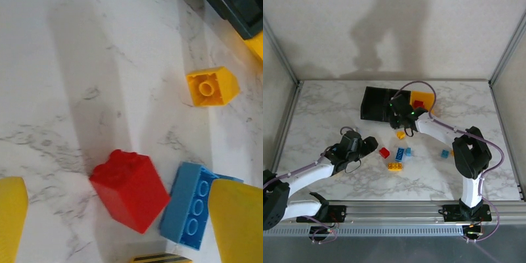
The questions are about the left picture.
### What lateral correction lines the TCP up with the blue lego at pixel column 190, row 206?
Roughly 6 cm to the right.

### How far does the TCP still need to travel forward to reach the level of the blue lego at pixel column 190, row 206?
7 cm.

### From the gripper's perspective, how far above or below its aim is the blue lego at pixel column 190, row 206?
You need 9 cm down.

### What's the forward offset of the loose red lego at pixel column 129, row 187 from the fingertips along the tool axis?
4 cm along the approach axis.

